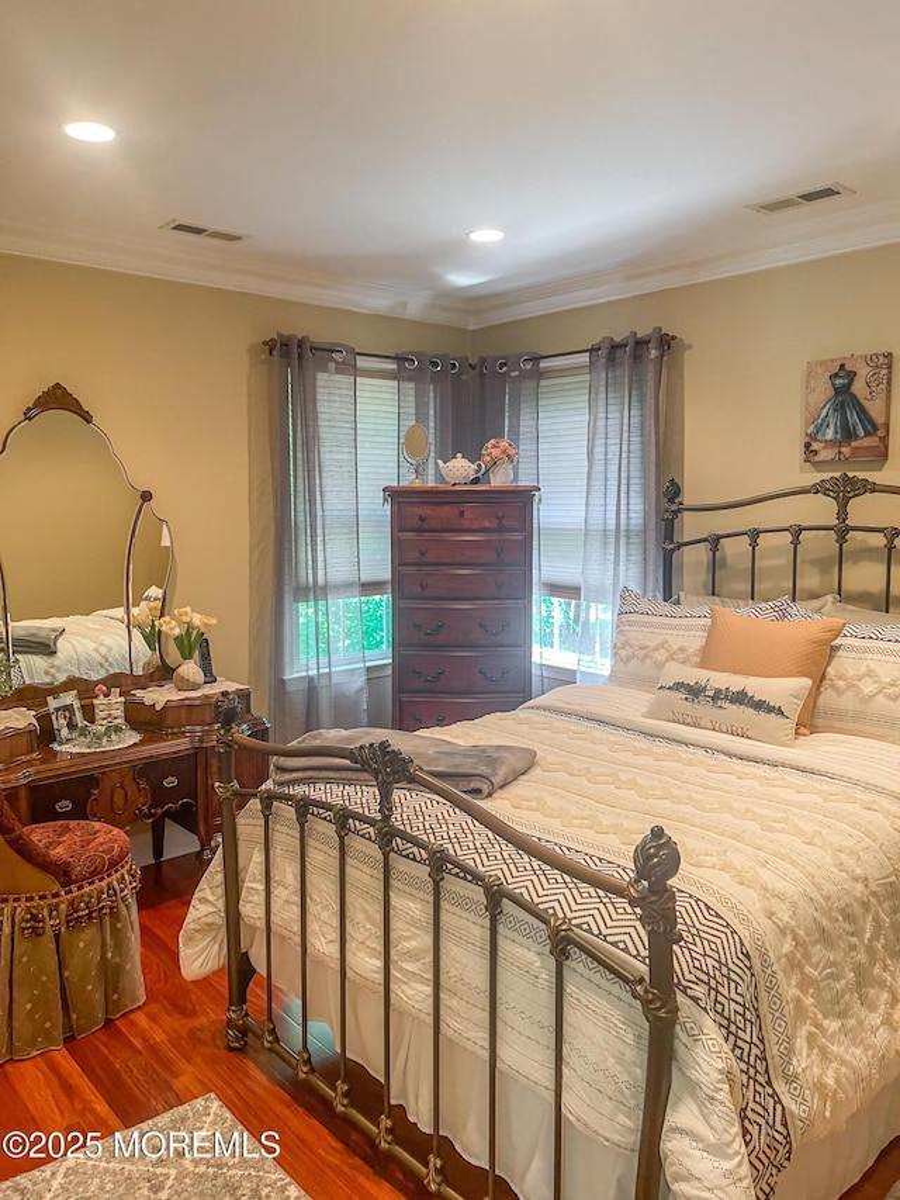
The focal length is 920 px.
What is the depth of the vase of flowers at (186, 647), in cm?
384.3
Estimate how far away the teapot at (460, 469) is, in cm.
448.4
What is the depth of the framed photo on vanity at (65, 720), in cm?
350.2
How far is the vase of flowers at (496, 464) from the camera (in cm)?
443.8
